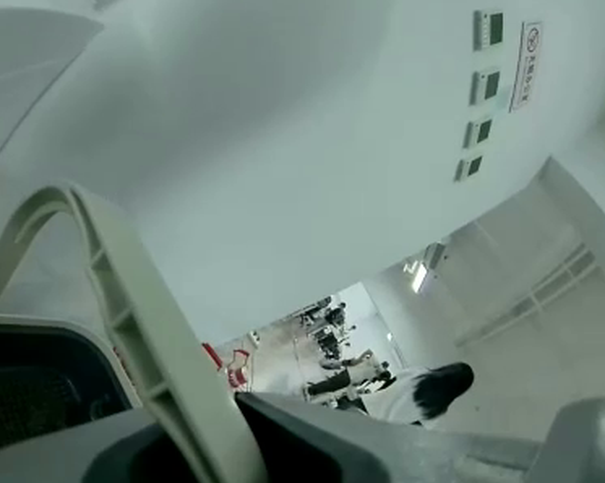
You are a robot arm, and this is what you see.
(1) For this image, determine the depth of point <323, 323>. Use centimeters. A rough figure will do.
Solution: Maybe 520 cm.
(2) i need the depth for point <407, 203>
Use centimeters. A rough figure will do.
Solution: Roughly 69 cm from the viewpoint.
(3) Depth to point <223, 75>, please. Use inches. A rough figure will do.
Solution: 11 in from the camera.
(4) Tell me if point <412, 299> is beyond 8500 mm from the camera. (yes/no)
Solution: no
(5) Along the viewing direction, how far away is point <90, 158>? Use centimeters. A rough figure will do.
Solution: Point <90, 158> sits about 25 cm away.
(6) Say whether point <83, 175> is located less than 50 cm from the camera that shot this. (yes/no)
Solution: yes
